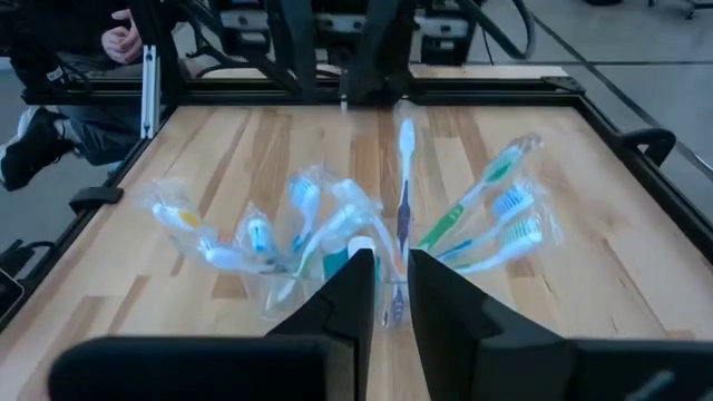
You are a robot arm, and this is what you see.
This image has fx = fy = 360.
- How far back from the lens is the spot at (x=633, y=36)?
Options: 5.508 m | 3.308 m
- 3.308 m
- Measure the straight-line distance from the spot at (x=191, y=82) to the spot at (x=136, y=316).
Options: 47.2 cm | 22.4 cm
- 47.2 cm
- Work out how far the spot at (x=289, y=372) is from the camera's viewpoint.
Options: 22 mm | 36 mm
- 36 mm
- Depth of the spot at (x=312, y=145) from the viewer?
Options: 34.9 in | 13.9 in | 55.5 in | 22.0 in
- 22.0 in
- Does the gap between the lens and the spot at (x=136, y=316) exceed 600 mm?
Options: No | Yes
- No
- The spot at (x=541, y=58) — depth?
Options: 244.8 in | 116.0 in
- 116.0 in
